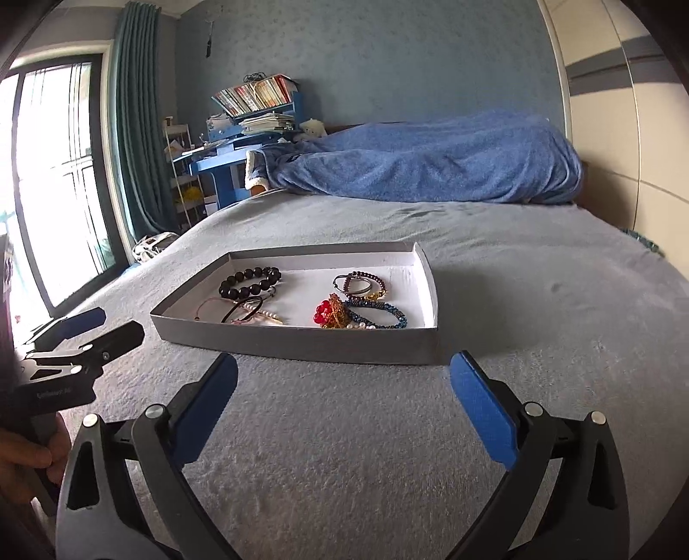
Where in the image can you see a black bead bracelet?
[250,282]

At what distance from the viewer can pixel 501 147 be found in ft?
2.469

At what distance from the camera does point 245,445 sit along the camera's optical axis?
14.4cm

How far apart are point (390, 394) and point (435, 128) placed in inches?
46.22

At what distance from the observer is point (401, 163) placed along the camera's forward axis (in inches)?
35.10

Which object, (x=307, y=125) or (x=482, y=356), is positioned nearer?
(x=482, y=356)

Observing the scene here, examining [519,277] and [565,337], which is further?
[519,277]

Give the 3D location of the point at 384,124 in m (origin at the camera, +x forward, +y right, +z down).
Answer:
(1.105, 0.209, -0.765)

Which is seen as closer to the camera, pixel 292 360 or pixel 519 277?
pixel 292 360

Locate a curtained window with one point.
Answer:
(56, 172)

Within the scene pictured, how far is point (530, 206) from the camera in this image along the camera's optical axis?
0.705 m

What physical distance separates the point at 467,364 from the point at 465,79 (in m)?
1.907

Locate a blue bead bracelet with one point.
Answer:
(379,310)

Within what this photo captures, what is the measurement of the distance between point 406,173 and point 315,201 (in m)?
0.345

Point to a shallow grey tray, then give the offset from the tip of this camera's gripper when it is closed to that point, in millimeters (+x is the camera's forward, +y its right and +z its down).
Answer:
(302, 345), offset (78, -32, 13)

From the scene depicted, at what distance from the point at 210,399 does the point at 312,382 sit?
122mm

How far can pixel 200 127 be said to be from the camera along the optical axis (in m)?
1.768

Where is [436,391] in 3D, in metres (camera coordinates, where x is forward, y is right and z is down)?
(0.173, 0.070, 0.079)

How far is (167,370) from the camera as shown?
211 millimetres

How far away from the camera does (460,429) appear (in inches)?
5.51

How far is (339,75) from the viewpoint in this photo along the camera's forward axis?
140.1 cm
